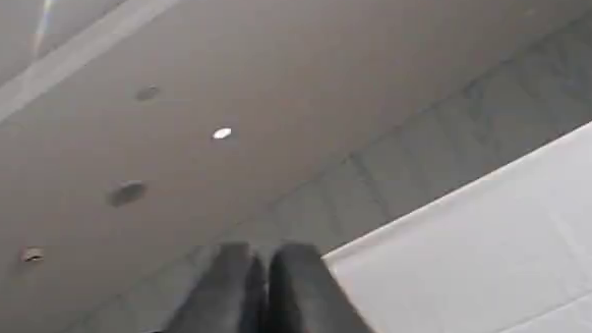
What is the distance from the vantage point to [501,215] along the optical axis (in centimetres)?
161.6

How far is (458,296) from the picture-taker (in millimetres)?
1634

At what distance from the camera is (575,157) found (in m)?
1.561

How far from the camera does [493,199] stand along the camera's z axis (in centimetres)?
163.4

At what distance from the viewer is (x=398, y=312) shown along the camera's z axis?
1706 millimetres

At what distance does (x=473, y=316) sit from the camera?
1611 millimetres

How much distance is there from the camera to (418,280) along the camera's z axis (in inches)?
66.58
